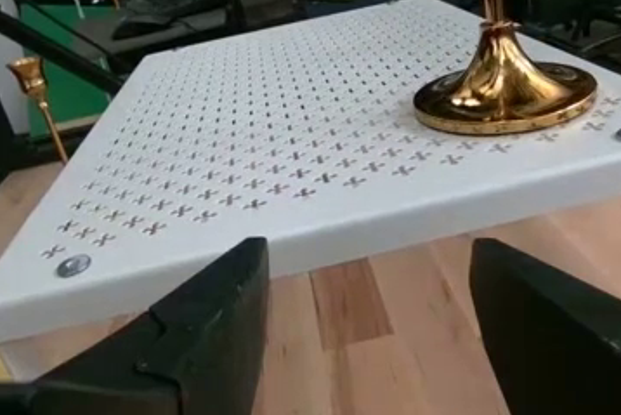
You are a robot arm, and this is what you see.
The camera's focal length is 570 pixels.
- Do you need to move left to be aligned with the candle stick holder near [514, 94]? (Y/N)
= N
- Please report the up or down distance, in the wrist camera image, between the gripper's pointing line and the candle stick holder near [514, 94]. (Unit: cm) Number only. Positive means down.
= -1.0
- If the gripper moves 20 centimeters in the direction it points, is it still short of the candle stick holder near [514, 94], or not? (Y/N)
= N
